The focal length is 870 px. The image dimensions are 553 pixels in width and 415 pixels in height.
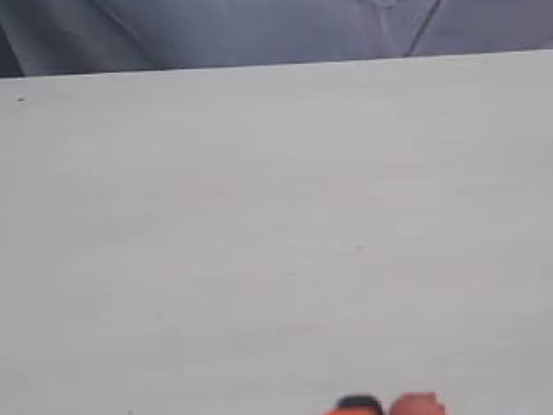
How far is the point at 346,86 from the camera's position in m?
0.642

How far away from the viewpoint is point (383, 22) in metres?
0.812

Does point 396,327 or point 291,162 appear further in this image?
point 291,162

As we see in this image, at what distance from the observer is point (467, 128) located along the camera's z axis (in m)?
0.570

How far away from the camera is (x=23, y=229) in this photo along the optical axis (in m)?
0.505

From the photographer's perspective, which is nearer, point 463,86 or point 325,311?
point 325,311

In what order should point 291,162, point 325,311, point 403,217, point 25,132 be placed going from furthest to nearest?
point 25,132 > point 291,162 > point 403,217 > point 325,311

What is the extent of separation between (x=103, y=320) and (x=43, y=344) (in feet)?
0.094

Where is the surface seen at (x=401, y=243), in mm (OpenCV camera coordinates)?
(67, 20, 463)

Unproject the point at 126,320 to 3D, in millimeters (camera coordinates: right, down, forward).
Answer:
(-71, 54, 429)

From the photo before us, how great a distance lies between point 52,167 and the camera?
0.564 meters

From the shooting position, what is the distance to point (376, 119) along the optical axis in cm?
59.2

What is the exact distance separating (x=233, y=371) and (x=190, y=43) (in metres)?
0.530

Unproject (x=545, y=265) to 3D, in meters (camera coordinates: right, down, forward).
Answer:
(0.138, 0.030, 0.437)

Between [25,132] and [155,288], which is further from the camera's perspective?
[25,132]

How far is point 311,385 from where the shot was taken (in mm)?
379

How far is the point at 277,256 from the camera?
0.463 metres

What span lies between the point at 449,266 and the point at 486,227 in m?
0.042

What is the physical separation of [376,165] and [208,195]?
105mm

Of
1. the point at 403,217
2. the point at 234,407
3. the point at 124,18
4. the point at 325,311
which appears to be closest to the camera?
the point at 234,407

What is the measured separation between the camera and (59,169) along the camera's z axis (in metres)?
0.561

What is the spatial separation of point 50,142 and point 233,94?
13.0 cm

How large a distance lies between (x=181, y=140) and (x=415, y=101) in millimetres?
165
